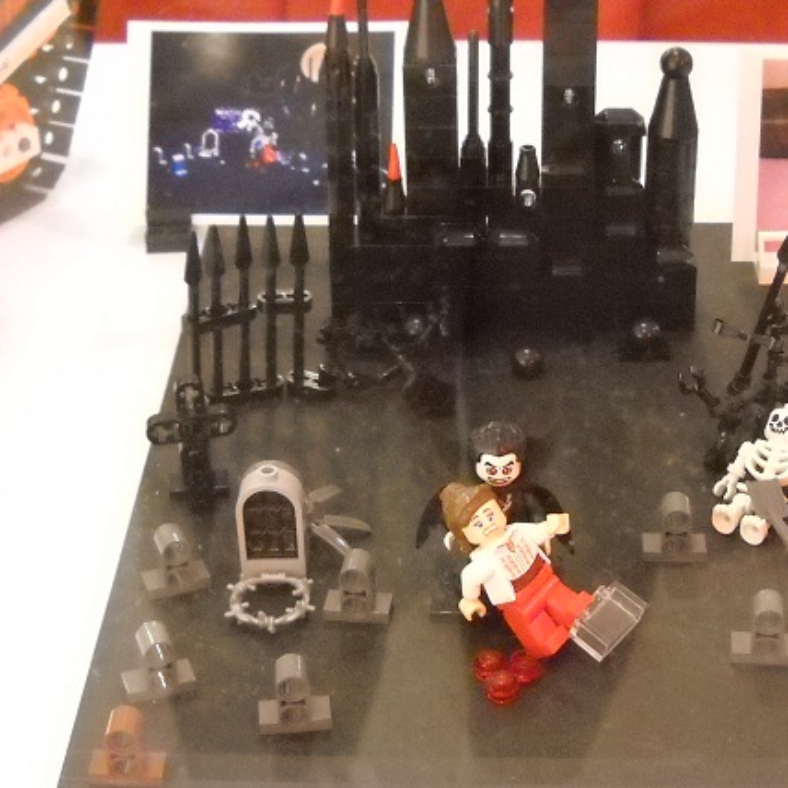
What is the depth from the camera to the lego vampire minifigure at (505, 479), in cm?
41.6
